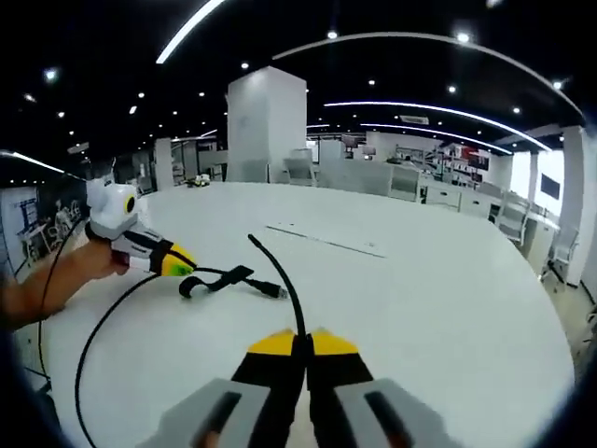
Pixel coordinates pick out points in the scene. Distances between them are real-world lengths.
The spot at [354, 186] and the spot at [382, 186] sit about 0.17 meters from each other.
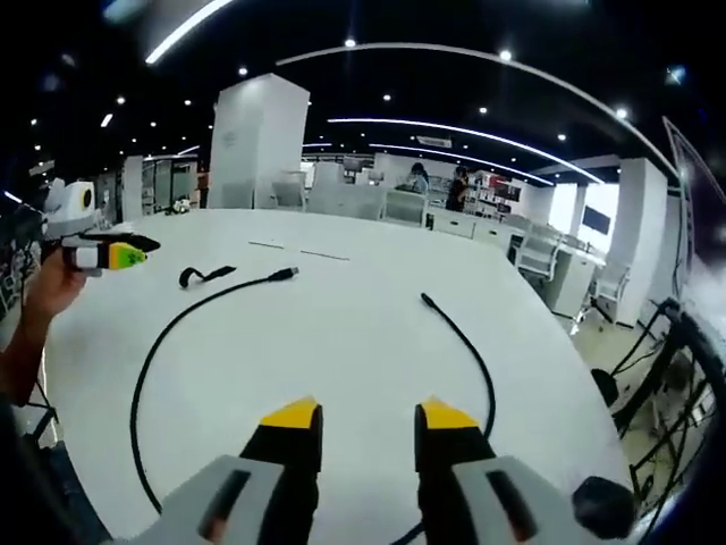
The spot at [523, 422] and the spot at [203, 165] sit about 4.30 meters from each other.
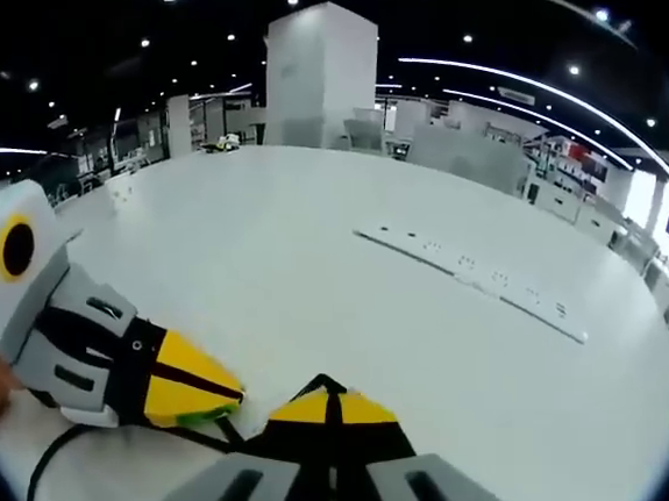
The spot at [426, 283] and the spot at [518, 210] sit about 0.49 meters from each other.
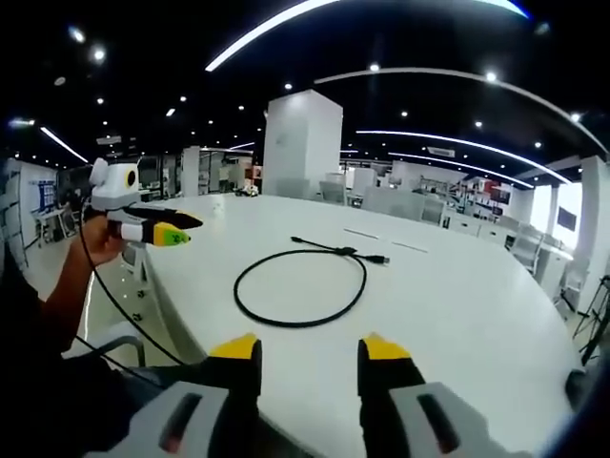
The spot at [285, 215] and the spot at [312, 366] sit about 0.76 meters from each other.
